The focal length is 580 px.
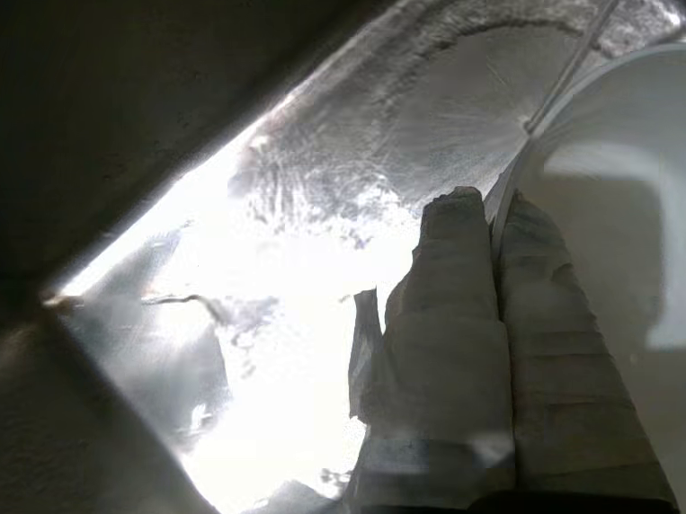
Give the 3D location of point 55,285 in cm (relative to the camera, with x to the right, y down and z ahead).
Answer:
(-14.5, 1.4, 32.3)

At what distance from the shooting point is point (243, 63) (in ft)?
0.957

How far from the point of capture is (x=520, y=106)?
1.015ft

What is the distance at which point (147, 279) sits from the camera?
32.9 cm

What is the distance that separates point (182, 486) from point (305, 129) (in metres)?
0.195

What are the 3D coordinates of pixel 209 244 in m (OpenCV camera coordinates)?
(-0.070, -0.007, 0.327)

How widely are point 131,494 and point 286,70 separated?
22.2cm

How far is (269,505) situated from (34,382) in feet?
0.421

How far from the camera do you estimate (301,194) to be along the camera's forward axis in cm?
32.3

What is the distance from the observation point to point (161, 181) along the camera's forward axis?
320 millimetres

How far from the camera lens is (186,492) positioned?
306mm

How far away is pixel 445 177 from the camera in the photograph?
1.022ft

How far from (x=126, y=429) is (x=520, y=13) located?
0.303 m

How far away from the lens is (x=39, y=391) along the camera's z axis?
29.9 cm

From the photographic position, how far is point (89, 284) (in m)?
0.330

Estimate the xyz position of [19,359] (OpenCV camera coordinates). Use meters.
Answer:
(-0.153, 0.049, 0.305)

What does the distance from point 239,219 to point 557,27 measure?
0.678ft

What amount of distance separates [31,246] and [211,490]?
148mm
